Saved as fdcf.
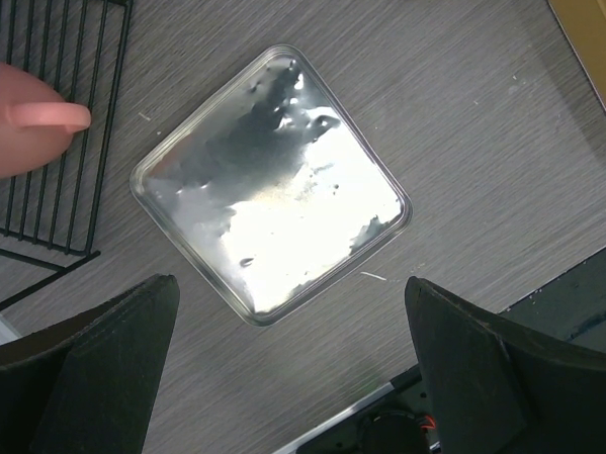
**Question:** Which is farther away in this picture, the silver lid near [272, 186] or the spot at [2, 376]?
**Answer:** It's the silver lid near [272, 186].

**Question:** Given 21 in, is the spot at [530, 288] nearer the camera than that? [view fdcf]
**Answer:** yes

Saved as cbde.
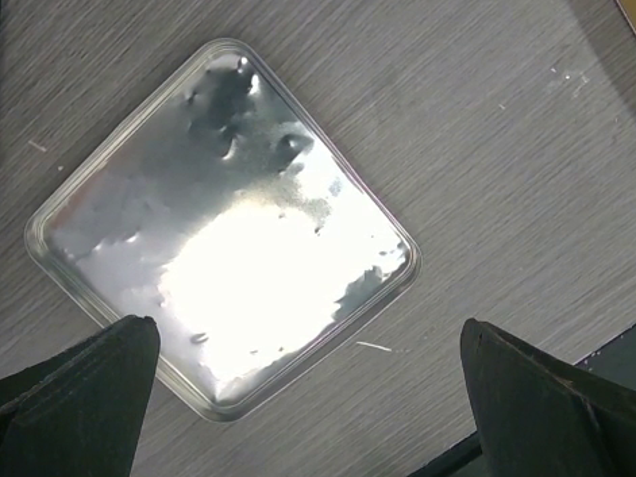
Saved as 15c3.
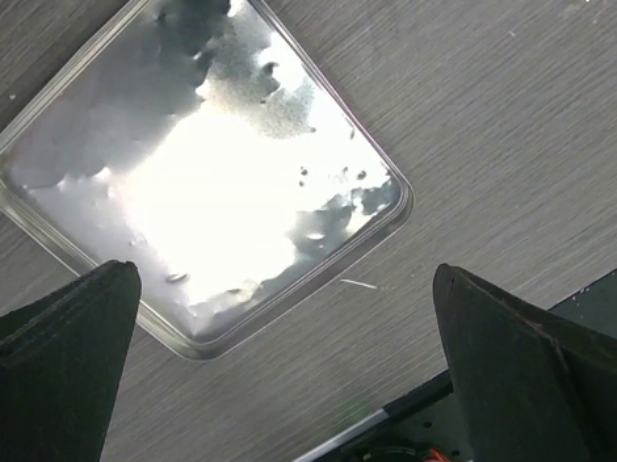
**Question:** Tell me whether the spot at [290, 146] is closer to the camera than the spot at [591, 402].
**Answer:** no

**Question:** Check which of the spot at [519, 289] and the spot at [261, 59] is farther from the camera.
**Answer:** The spot at [519, 289] is the more distant one.

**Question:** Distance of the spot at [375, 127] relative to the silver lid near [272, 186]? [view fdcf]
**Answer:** About 3.9 in, straight-line.

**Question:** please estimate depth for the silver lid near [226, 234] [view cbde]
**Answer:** It's 13.0 in away.

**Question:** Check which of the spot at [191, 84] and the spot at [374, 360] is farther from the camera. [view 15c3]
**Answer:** That would be the spot at [374, 360].

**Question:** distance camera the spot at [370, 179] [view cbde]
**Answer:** Close to 12.7 in.

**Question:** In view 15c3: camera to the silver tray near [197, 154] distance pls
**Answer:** Looks like 11.2 in.

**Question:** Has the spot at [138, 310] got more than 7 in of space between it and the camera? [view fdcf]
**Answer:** no

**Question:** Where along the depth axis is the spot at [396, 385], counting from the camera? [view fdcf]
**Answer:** Around 15.3 in.

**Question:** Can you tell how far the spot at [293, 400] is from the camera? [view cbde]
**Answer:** Close to 14.3 in.

